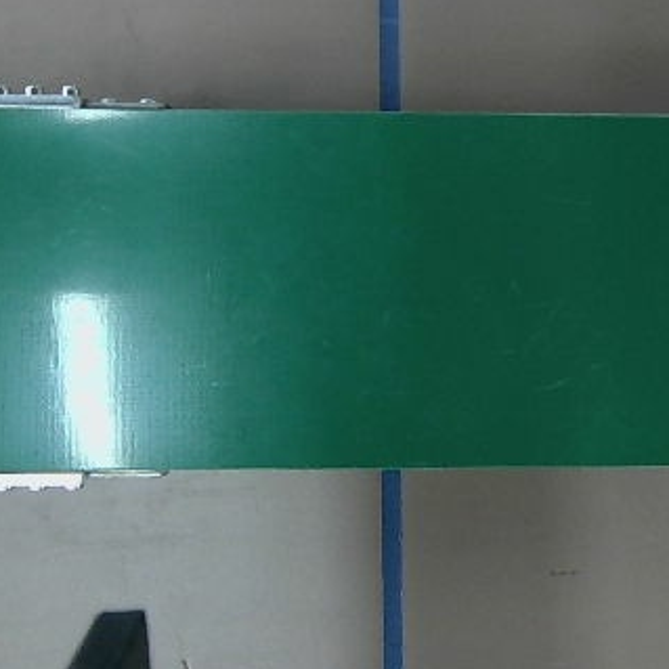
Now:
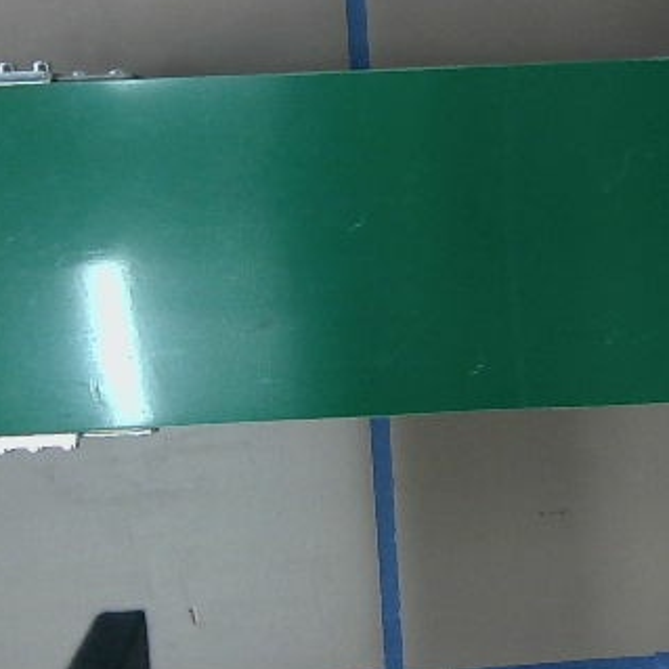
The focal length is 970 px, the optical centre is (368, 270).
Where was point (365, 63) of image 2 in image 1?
[396, 105]
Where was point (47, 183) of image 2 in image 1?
[68, 211]
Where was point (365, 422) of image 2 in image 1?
[375, 474]
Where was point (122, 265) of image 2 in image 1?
[142, 299]
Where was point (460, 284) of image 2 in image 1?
[488, 334]
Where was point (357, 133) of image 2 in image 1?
[391, 175]
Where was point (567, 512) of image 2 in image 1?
[579, 574]
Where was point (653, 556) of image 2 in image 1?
[664, 623]
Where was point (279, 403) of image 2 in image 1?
[297, 450]
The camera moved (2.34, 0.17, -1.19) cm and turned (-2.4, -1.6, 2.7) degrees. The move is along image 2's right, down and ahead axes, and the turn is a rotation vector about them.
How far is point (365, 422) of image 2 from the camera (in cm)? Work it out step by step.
Same point in image 1: (375, 474)
Lens distortion: small
Without the rotation = (375, 474) rotated by (2.4, 1.6, -2.7) degrees = (411, 431)
Disparity in x = 411 - 365 = 46 px
Pixels from centre = 411 - 368 = 43 px
Depth = (focal length * move right - pixels from centre * move ahead) / disparity = (970 * 2.34 - 43 * (-1.19)) / 46 = (2269.8 - (-51.17)) / 46 = 2320.97 / 46 = 50.5 cm
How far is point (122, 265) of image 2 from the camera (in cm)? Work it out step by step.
Same point in image 1: (142, 299)
Lens distortion: small
Without the rotation = (142, 299) rotated by (2.4, 1.6, -2.7) degrees = (171, 268)
Disparity in x = 171 - 122 = 49 px
Pixels from centre = 171 - 368 = -197 px
Depth = (focal length * move right - pixels from centre * move ahead) / disparity = (970 * 2.34 - (-197) * (-1.19)) / 49 = (2269.8 - 234.43) / 49 = 2035.37 / 49 = 41.5 cm
